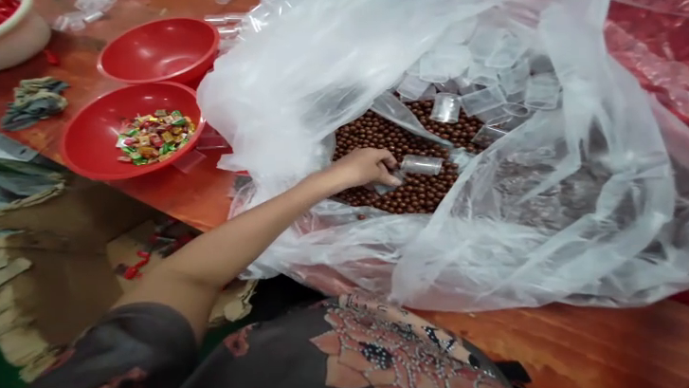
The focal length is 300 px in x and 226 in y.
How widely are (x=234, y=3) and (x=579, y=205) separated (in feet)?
3.00

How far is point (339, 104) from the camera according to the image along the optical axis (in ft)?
1.15

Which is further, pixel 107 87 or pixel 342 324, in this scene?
pixel 107 87

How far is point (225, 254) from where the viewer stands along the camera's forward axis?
32.1 centimetres

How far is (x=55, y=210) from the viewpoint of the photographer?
2.337 ft

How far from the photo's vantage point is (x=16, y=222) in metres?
0.66

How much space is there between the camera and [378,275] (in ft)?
1.35

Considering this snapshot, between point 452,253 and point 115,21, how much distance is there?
1.05 meters

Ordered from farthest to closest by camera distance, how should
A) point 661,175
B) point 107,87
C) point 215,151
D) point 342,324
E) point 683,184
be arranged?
point 107,87, point 215,151, point 683,184, point 661,175, point 342,324

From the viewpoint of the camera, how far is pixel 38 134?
22.76 inches

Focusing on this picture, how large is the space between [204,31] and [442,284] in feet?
2.39

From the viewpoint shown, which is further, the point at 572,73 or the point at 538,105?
the point at 538,105

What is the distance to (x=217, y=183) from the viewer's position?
504 mm

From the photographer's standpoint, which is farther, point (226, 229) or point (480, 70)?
point (480, 70)

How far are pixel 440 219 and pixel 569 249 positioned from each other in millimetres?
134

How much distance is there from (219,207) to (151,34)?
1.662ft

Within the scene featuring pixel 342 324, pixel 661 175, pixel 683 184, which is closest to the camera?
pixel 342 324

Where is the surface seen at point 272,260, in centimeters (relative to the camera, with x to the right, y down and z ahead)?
(-9.5, 11.1, 40.1)

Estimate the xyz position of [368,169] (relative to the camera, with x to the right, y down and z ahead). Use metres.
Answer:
(0.030, -0.044, 0.385)

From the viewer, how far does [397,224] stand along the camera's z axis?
37.7 cm

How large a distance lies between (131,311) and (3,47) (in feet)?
2.69

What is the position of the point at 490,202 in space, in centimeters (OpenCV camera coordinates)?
(17.0, 1.0, 36.6)

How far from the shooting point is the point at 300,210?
0.35 meters
